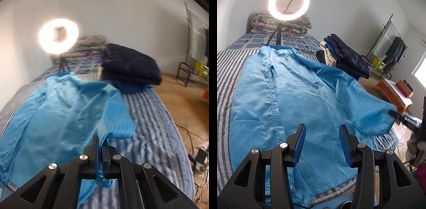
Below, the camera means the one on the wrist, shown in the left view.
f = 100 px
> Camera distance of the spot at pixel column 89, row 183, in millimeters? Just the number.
174
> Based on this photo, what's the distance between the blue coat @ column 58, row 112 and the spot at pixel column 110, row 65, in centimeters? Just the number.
29.7
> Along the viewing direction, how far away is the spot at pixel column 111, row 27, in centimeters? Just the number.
128.6
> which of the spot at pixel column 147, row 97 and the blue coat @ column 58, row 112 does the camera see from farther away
spot at pixel column 147, row 97
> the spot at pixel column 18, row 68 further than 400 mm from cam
Yes.
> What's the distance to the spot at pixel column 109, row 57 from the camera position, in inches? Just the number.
16.7
